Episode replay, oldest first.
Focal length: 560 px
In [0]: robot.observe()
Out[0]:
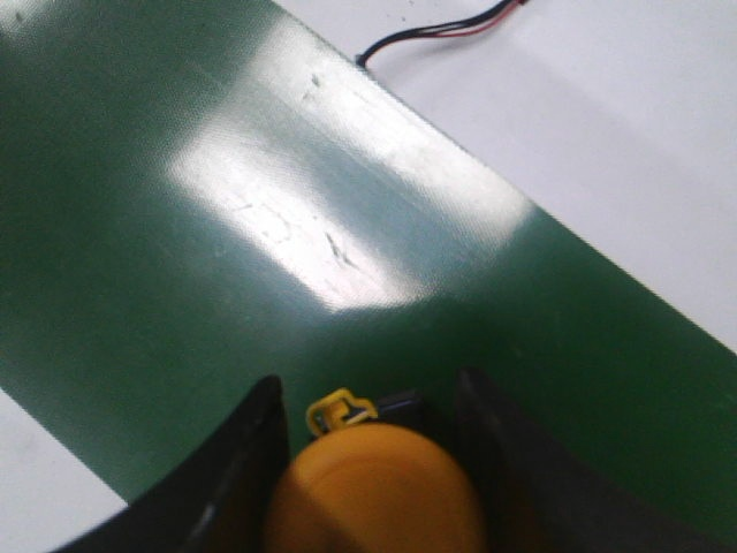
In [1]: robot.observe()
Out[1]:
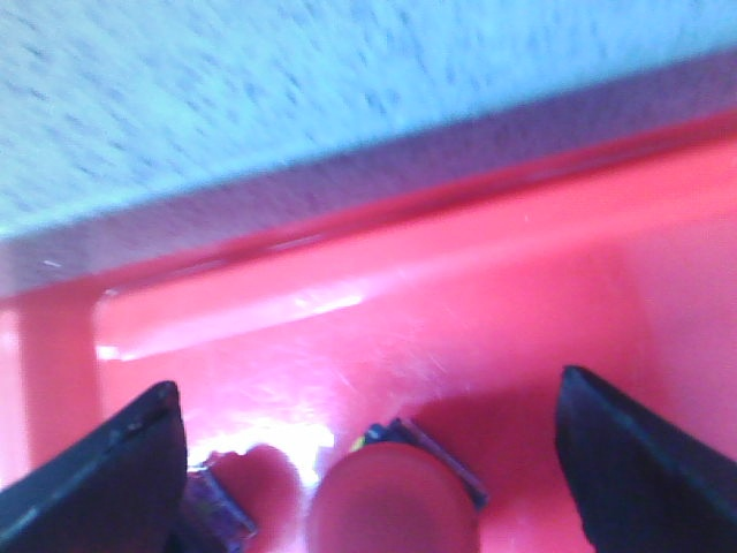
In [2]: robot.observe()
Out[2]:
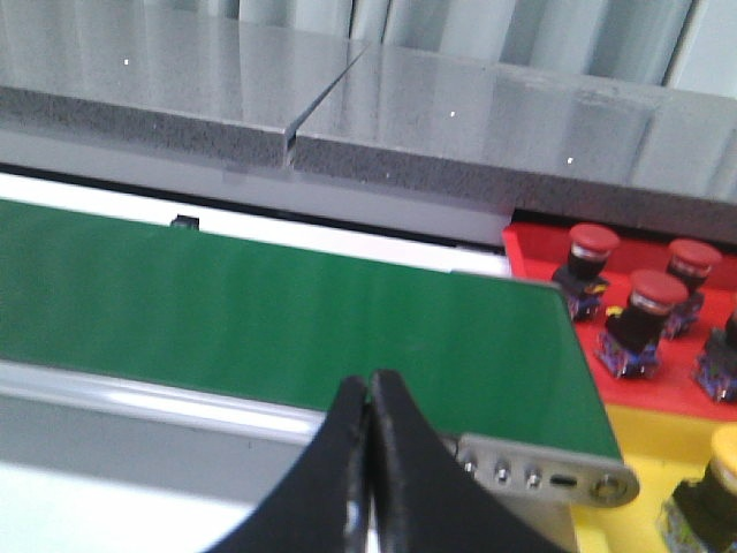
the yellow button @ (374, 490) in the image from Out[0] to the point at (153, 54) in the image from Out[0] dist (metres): 0.157
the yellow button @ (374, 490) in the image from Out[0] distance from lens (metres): 0.092
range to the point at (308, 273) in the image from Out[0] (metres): 0.175
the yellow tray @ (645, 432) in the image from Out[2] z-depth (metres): 0.344
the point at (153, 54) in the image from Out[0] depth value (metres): 0.184
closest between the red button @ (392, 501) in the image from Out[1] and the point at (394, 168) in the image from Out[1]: red button @ (392, 501) in the image from Out[1]
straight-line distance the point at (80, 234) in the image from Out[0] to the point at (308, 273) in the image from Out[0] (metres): 0.074
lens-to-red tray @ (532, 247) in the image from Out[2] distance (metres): 0.555
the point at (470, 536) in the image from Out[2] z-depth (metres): 0.062
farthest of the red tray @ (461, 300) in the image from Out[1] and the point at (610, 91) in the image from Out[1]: red tray @ (461, 300) in the image from Out[1]
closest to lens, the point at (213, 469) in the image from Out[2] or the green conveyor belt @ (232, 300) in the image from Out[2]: point at (213, 469) in the image from Out[2]
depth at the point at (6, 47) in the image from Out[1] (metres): 0.139
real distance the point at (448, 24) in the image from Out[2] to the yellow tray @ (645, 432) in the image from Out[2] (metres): 0.941
